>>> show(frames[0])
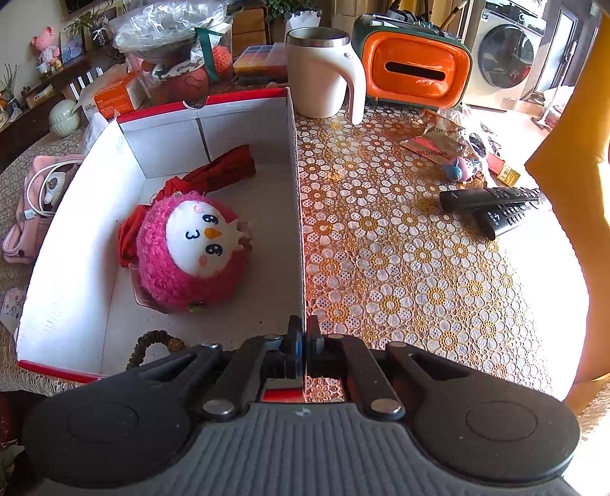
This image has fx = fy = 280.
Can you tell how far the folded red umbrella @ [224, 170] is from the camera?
26.5 centimetres
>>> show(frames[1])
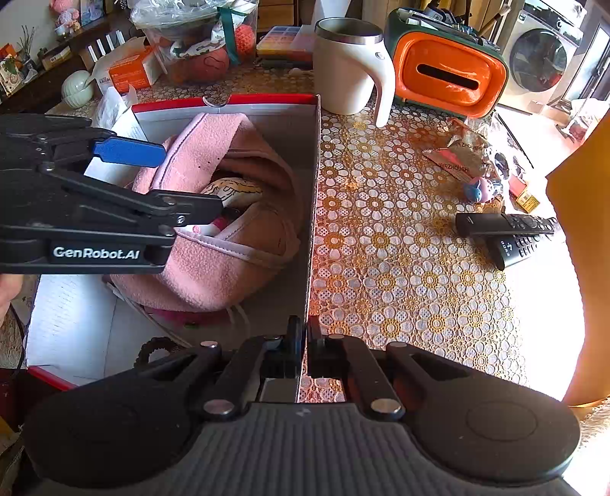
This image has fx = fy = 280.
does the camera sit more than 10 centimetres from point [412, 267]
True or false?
true
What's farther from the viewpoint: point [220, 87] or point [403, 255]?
point [220, 87]
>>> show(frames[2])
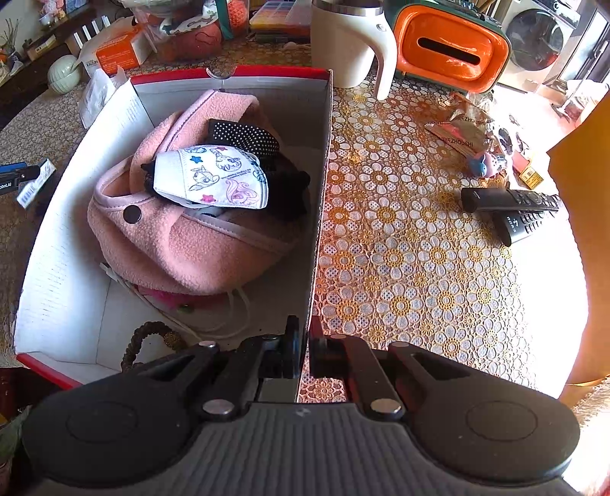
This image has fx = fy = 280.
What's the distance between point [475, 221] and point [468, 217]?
0.7 centimetres
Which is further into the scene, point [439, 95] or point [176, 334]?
point [439, 95]
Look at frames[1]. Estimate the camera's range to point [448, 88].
29.8 centimetres
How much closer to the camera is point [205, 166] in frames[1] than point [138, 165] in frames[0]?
5.4 centimetres
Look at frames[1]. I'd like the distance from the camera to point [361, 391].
6.3 centimetres
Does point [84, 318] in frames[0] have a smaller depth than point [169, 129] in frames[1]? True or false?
true
